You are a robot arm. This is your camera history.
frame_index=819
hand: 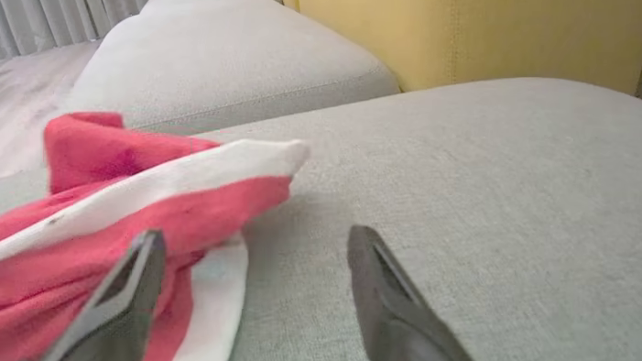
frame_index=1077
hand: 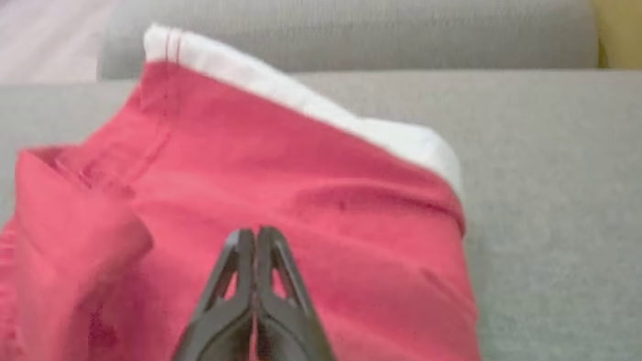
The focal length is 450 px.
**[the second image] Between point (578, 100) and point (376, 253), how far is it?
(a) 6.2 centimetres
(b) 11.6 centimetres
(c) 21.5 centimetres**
(c) 21.5 centimetres

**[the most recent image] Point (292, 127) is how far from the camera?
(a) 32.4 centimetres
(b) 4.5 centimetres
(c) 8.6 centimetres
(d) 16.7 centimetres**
(d) 16.7 centimetres

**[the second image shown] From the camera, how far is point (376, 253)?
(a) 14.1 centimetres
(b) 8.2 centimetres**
(a) 14.1 centimetres

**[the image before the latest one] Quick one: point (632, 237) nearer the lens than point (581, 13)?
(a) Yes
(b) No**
(a) Yes

